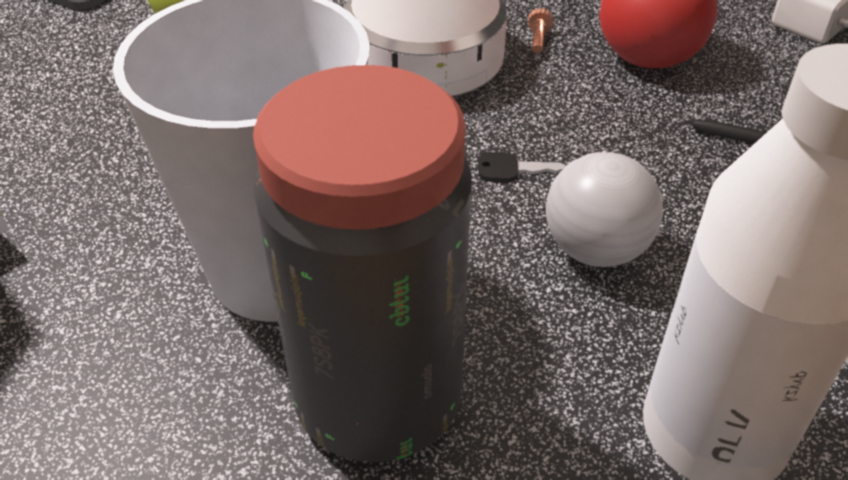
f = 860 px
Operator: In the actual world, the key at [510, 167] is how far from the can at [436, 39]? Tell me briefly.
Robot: About 76 millimeters apart.
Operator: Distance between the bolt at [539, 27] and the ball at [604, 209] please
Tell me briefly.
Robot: Just about 182 millimeters.
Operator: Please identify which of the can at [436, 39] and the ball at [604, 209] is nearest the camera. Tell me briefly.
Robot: The ball is nearer.
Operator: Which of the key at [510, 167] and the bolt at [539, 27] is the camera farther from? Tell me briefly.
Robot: The more distant is the bolt.
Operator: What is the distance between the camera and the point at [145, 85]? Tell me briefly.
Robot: The point at [145, 85] sits about 300 millimeters away.
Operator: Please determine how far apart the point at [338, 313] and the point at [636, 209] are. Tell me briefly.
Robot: It comes to 144 millimeters.
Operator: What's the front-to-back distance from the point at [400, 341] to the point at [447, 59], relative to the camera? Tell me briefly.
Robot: The gap is 178 millimeters.
